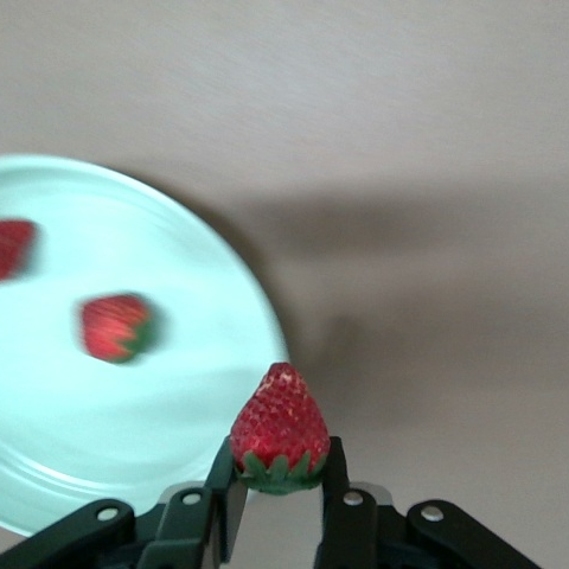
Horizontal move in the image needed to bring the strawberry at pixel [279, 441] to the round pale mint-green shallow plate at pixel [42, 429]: left.
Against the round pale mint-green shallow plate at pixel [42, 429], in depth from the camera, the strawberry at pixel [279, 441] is closer.
